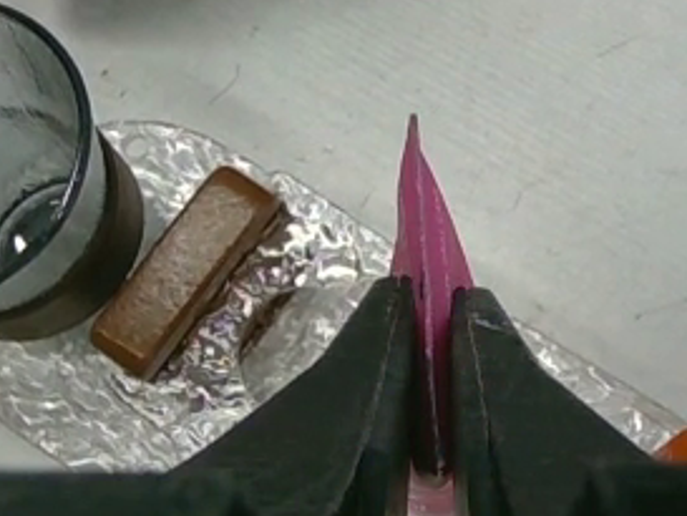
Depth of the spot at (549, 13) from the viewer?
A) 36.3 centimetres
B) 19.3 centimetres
A
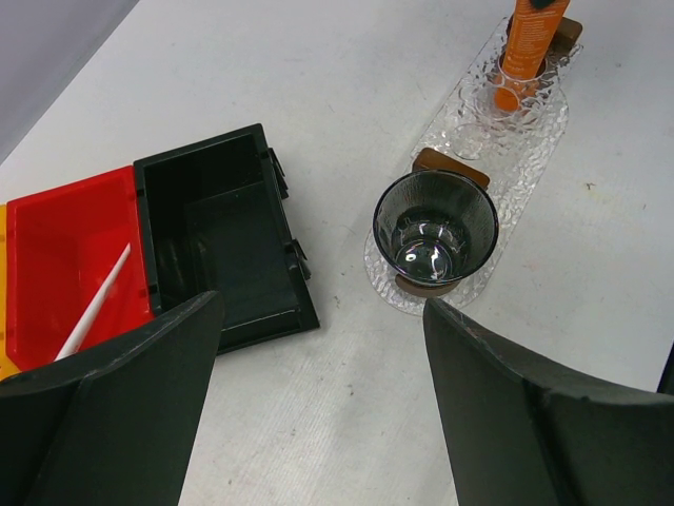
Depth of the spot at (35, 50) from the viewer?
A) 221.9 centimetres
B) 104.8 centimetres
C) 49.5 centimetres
C
